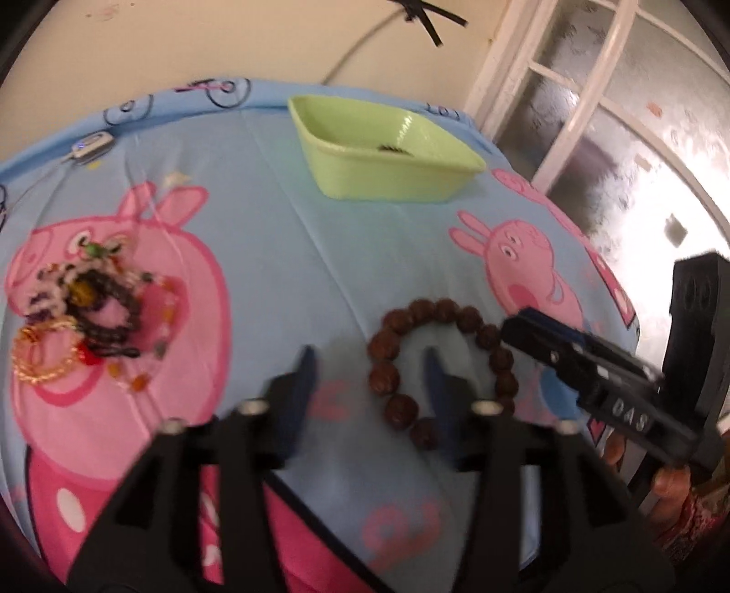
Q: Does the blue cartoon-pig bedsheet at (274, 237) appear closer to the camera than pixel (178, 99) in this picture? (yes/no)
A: yes
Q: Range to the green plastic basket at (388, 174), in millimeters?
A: Estimated at 201mm.
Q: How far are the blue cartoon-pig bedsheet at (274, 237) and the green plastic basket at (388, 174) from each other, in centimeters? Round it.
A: Straight line: 10cm.
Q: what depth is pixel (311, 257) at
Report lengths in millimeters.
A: About 174mm.
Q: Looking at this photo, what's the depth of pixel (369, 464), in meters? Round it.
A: 0.11m, roughly.
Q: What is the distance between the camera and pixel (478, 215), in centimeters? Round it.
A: 27cm from the camera.
